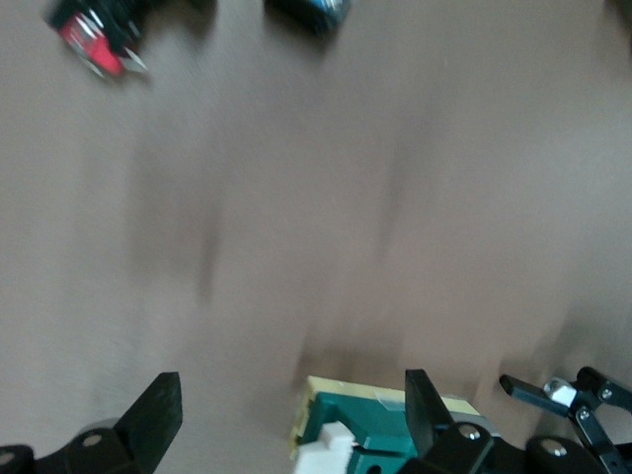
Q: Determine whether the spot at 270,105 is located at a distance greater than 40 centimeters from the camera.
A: no
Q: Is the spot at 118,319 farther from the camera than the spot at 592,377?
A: no
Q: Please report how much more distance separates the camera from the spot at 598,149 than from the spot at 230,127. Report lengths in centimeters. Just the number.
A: 7.1
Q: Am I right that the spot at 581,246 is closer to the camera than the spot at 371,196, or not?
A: no
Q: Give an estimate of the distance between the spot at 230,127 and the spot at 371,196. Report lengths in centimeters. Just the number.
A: 8.2
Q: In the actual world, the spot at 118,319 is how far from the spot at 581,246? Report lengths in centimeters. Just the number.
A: 29.2
